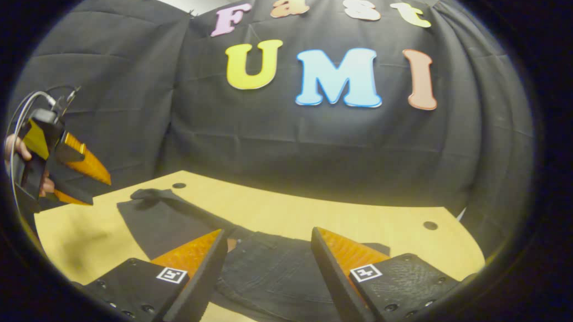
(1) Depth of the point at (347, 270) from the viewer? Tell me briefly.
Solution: Somewhere near 3.2 inches.
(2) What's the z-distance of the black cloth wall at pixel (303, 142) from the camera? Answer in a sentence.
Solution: I'd estimate 28.4 inches.
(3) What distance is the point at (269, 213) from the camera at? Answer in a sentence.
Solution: It's roughly 18.3 inches from the lens.
